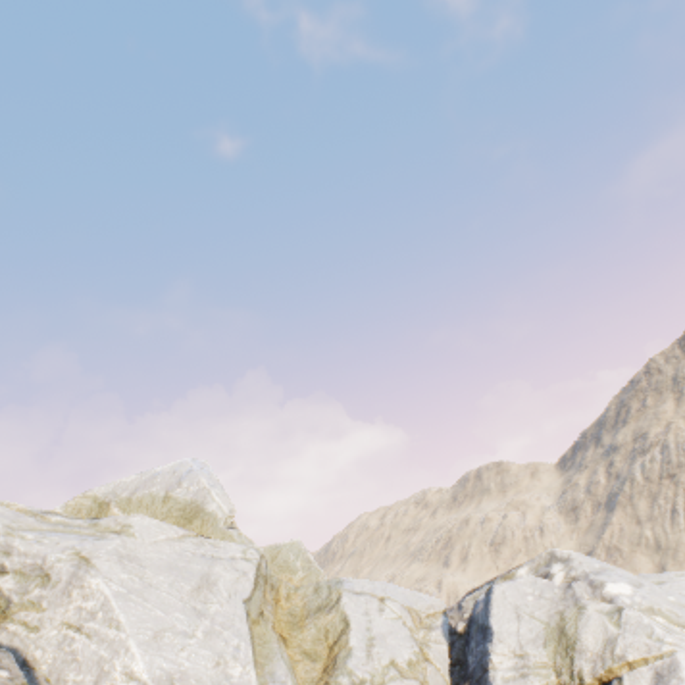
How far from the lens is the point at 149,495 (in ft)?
51.3

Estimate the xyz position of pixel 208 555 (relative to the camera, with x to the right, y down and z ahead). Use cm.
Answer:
(-300, 486, 1341)

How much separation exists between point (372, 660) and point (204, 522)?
5303mm

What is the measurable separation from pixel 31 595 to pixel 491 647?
915 centimetres

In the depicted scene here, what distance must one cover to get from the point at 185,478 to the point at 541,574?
372 inches

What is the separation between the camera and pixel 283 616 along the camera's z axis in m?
14.1

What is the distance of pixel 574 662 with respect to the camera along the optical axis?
11395mm

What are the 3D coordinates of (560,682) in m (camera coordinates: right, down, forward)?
(4.29, 6.71, 11.28)

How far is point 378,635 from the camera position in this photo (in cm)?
1353

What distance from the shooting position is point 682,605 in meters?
12.8

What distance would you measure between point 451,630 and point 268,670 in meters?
5.83

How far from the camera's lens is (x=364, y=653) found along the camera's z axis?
41.8 ft

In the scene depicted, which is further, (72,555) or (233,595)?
(233,595)

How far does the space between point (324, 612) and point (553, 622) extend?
5.26 meters

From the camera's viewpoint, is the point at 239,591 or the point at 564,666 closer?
the point at 564,666

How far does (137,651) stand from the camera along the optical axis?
9743 mm

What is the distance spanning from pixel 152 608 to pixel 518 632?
7.56m

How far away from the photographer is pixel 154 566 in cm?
1209

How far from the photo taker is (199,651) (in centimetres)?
1042

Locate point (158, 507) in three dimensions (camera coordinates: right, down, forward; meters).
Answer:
(-4.67, 4.29, 15.36)
